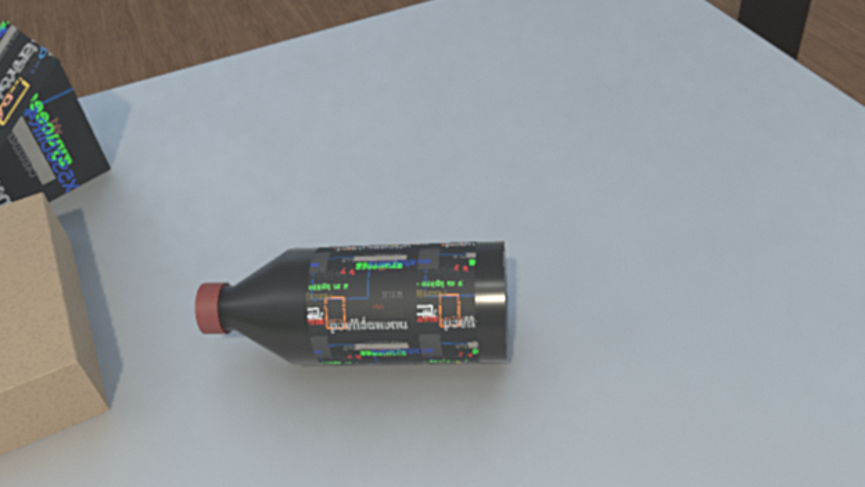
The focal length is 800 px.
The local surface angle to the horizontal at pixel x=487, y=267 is 11°.
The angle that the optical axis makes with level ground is 42°.
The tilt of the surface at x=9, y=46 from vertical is 58°.
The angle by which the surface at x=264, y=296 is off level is 43°.
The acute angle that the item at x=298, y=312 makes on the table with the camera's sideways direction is 4°.
